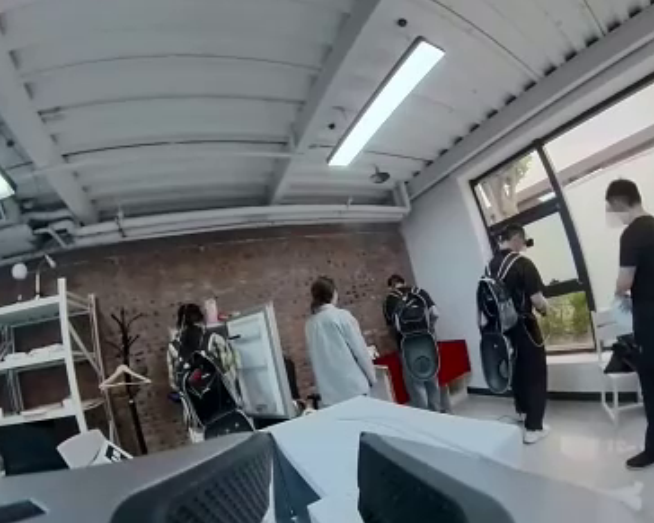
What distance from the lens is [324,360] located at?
176.2 cm

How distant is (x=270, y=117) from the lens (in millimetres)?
2099

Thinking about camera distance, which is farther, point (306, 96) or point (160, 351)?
point (160, 351)

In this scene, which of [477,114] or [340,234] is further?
[340,234]

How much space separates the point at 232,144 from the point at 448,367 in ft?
10.544

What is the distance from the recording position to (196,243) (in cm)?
283.8

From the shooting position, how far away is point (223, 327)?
206.9cm

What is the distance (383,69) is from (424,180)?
6.175ft

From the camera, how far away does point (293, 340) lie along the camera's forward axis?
9.553 feet

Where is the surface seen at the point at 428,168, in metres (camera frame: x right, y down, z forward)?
(1.306, -1.232, 3.398)

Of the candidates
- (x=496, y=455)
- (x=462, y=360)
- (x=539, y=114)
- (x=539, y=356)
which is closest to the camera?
(x=496, y=455)

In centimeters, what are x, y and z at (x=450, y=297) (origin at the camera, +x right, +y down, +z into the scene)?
(163.5, 44.6, 340.6)

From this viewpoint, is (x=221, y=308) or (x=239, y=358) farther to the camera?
(x=221, y=308)

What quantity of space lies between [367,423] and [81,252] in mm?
3292

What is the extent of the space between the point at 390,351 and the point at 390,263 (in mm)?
1229

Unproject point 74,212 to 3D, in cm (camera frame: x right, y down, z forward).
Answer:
(-237.2, -54.8, 202.1)

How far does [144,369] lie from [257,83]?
2667 millimetres

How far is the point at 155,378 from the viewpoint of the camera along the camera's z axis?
2.216 metres

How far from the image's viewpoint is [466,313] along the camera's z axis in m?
3.190

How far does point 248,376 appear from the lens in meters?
1.884

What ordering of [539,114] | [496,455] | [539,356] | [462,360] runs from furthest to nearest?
[462,360] > [539,114] > [539,356] > [496,455]

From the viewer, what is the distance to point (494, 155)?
2727 millimetres

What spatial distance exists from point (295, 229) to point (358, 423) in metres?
3.014
